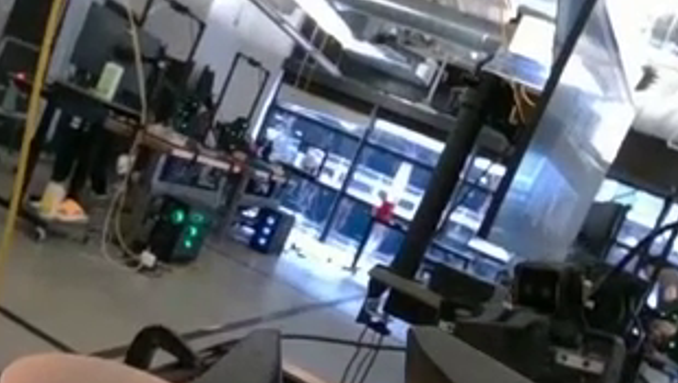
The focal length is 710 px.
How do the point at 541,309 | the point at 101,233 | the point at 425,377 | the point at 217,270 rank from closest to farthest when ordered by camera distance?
the point at 425,377, the point at 541,309, the point at 101,233, the point at 217,270

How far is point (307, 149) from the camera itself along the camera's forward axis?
552.9cm

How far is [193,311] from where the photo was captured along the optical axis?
4136 mm

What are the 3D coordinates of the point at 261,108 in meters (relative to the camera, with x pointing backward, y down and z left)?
(-5.563, -0.645, 0.620)

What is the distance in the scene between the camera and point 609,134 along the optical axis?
1547 millimetres

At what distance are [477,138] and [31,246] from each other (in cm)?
346.4

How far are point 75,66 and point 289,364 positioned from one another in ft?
14.330

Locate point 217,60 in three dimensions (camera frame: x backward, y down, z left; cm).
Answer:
(-556.9, -102.8, 96.6)

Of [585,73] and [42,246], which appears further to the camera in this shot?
[42,246]

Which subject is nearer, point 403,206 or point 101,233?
point 101,233

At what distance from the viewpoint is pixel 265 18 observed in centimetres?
559.0

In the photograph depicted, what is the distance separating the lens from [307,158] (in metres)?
5.525

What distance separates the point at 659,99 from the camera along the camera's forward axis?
523.1 centimetres

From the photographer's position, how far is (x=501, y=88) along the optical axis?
1.321m

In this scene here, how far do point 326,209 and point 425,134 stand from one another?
3.051ft

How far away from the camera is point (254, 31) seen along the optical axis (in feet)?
18.310

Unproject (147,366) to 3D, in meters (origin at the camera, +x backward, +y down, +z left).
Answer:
(-0.745, 0.190, 0.208)

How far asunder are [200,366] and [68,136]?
439.4 cm

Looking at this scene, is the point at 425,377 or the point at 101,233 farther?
the point at 101,233

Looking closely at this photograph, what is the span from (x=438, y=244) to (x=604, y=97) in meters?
0.448

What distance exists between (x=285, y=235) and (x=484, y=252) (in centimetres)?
436.6

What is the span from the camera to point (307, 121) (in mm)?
5535

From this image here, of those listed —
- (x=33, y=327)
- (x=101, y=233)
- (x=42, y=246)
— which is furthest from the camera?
(x=101, y=233)
